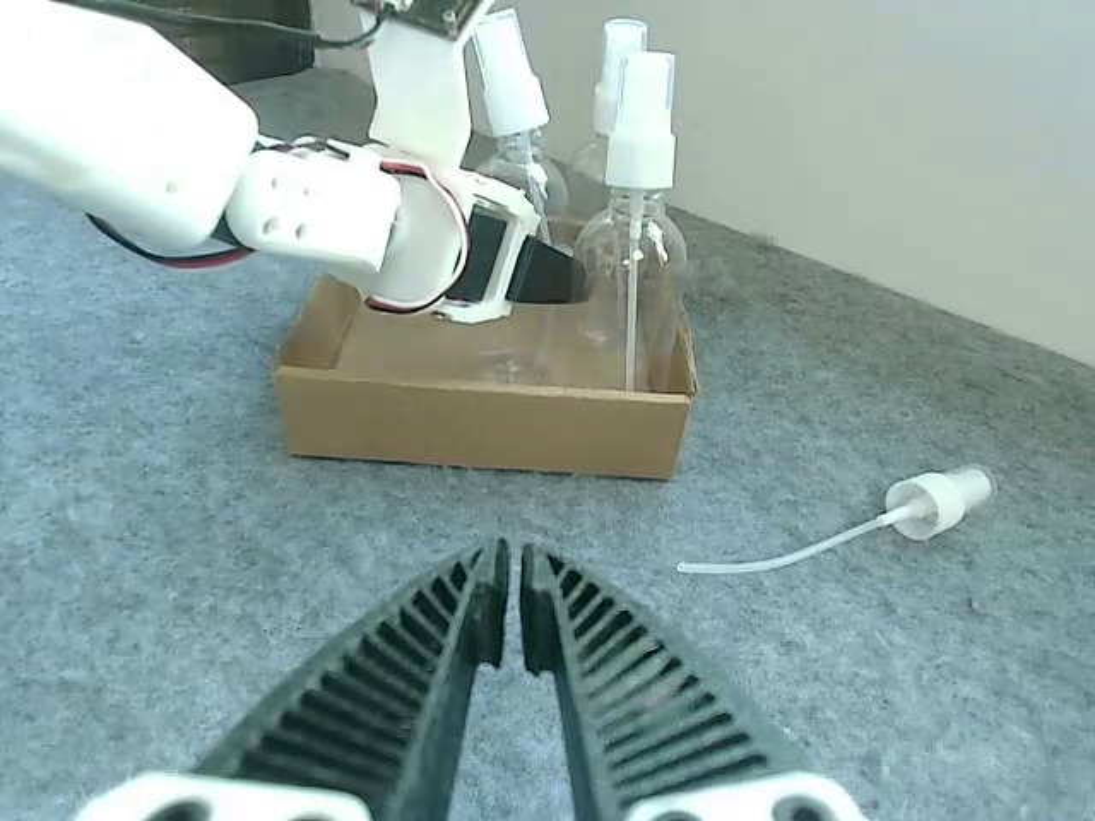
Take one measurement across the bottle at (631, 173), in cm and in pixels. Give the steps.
Physical size ≈ 11.5 cm
Endpoints: (631, 55), (631, 390)
Size in the image = 390 − 55 = 335 px
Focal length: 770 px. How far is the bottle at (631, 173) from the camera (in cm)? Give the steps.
Depth = focal length × physical size / size in the image = 770 × 11.5 / 335 = 26.4 cm
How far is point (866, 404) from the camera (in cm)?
35.9
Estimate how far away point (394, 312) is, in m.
0.242
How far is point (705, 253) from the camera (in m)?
0.472
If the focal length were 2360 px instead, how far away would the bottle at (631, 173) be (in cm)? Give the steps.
Depth = focal length × physical size / size in the image = 2360 × 11.5 / 335 = 81.0 cm
